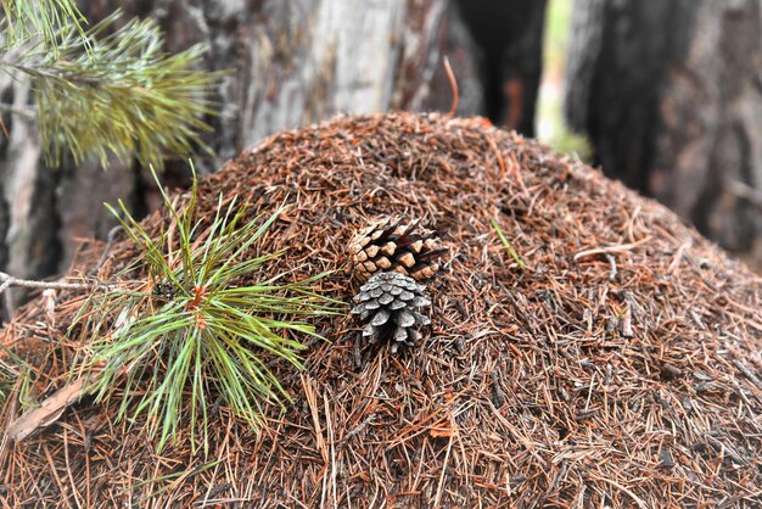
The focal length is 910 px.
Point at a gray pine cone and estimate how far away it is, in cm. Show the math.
Position in the image: (392, 308)
Edge pixels: (369, 279), (416, 340)
Apparent size = sqrt((416 - 369)**2 + (340 - 279)**2) = 77 px
Real size ~ 3.5 cm
Distance = focal length * real size / apparent size = 910 * 3.5 / 77 = 41.4 cm
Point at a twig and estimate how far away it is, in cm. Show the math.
Position in the image: (610, 249)
Edge pixels: (575, 257), (650, 239)
Apparent size = sqrt((650 - 575)**2 + (257 - 239)**2) = 77 px
Real size ~ 4.2 cm
Distance = focal length * real size / apparent size = 910 * 4.2 / 77 = 49.6 cm
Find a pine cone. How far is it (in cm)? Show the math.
Position in the image: (394, 250)
Edge pixels: (347, 249), (444, 251)
Apparent size = sqrt((444 - 347)**2 + (251 - 249)**2) = 97 px
Real size ~ 4.6 cm
Distance = focal length * real size / apparent size = 910 * 4.6 / 97 = 43.2 cm
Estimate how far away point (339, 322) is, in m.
0.427
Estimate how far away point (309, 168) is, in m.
0.477
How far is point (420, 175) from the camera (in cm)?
48.6
